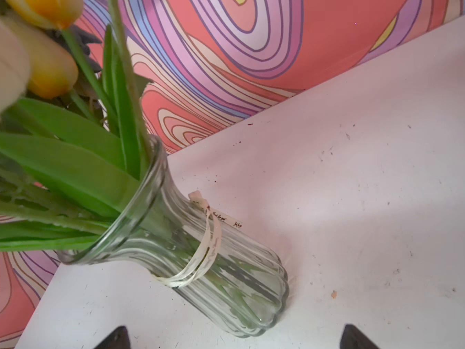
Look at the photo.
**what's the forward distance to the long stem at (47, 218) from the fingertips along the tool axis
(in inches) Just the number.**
1.9

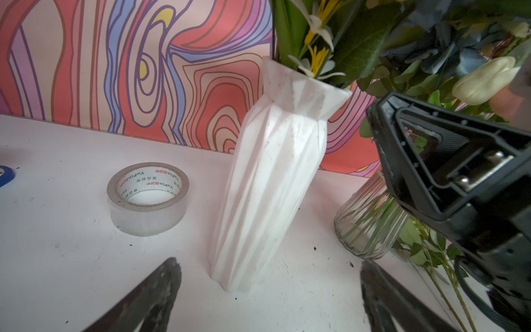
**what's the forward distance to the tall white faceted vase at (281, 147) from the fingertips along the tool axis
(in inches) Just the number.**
2.6

